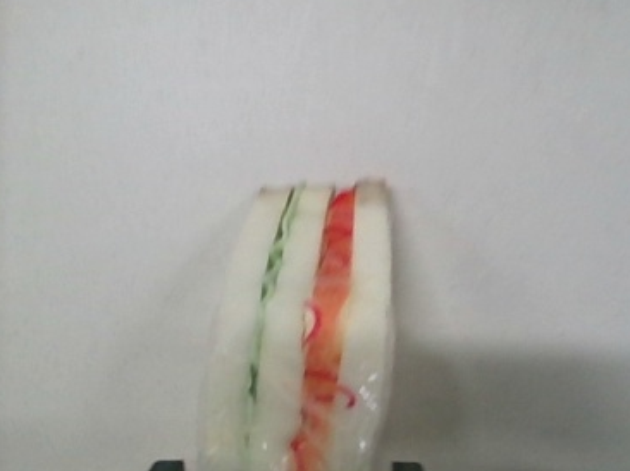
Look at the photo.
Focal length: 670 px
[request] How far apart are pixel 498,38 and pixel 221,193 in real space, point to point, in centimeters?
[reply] Approx. 11.1 centimeters.
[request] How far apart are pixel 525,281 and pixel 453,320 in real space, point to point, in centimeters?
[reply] Approx. 2.9 centimeters.
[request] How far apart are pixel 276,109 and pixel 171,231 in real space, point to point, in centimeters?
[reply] Approx. 5.8 centimeters.
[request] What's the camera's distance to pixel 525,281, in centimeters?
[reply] Approx. 23.2 centimeters.
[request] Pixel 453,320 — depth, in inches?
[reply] Approx. 9.2 inches.
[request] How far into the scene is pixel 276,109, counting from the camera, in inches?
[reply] Approx. 9.4 inches.
